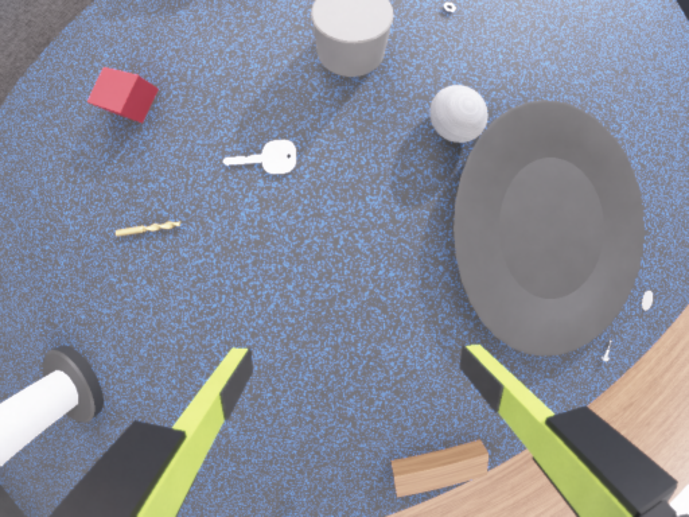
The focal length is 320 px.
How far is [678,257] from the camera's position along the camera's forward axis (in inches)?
9.42

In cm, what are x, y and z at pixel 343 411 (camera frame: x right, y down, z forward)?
(-0.1, 13.1, 25.4)

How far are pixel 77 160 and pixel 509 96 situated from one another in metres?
0.406

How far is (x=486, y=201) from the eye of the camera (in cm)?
22.4

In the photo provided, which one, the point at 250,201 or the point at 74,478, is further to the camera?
the point at 74,478

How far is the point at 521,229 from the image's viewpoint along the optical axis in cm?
23.2

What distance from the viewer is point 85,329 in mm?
247

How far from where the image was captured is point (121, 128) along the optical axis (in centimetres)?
22.5

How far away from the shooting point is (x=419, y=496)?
0.878ft

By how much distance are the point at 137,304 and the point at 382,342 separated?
217mm

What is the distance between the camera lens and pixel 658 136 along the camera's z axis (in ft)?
0.732

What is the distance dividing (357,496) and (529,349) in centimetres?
22.4

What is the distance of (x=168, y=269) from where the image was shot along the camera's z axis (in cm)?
24.0

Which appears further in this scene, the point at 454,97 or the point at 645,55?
the point at 645,55

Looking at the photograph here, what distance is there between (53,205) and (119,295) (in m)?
0.132

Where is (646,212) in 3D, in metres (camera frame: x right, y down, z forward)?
(0.326, -0.050, 0.234)

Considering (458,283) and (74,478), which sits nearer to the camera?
(458,283)
